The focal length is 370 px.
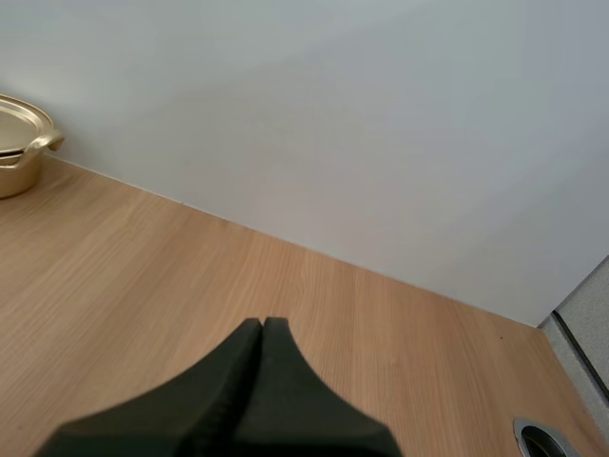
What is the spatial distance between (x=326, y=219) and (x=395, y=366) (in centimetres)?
22.1

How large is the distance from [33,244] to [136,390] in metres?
0.22

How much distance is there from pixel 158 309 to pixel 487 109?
442mm

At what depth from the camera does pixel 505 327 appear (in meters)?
0.58

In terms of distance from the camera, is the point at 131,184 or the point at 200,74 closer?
the point at 200,74

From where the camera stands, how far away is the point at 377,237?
55.0 cm

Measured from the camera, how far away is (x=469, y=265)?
55.6 centimetres

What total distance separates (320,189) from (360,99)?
133 millimetres

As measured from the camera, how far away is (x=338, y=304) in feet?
1.64

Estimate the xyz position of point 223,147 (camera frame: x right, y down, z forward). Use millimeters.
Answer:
(-114, -117, 504)

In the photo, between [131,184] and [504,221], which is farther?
[131,184]

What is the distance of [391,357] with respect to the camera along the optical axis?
0.45m

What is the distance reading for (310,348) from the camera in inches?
16.61

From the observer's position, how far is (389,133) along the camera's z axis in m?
0.47

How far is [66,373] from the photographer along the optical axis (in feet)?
1.03

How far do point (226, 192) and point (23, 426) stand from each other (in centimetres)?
35.0

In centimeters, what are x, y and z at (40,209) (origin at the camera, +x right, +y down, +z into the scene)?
(-33.2, -2.8, 45.6)

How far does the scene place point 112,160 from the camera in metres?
0.54

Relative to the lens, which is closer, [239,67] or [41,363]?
[41,363]

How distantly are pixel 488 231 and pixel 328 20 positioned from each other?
35.1 cm

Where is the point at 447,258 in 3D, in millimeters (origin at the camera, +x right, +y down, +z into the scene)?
(212, 40, 555)

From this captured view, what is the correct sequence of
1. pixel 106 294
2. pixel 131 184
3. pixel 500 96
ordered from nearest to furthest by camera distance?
pixel 106 294 → pixel 500 96 → pixel 131 184

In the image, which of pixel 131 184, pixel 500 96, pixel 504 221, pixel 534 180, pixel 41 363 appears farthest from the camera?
pixel 131 184
